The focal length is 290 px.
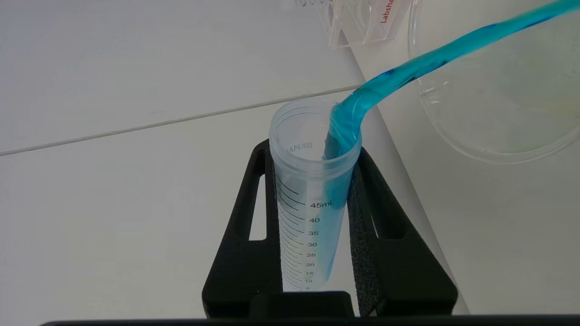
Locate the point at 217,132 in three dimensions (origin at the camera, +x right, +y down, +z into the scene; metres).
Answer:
(-0.097, -0.039, 0.405)

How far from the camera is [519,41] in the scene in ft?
0.633

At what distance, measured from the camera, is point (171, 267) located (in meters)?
0.327

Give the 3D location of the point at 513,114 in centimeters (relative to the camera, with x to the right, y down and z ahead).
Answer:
(16.7, -3.4, 21.3)

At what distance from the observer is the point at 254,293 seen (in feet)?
0.215

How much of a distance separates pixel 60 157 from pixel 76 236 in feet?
0.375

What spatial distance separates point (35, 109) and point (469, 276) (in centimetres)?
59.4

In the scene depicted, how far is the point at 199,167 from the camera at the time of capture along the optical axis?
1.254 ft

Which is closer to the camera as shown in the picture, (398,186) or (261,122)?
(398,186)

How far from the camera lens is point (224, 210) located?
1.174 feet

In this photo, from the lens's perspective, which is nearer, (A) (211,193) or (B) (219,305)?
(B) (219,305)

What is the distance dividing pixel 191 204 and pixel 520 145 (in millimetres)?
332

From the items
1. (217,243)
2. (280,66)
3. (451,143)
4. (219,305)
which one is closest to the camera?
(219,305)

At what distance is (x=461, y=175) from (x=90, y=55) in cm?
54.0

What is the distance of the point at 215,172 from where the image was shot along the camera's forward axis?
0.379 metres

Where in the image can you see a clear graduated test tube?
(313, 190)

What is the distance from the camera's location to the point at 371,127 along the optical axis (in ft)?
1.340

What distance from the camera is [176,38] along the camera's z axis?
47.2 cm
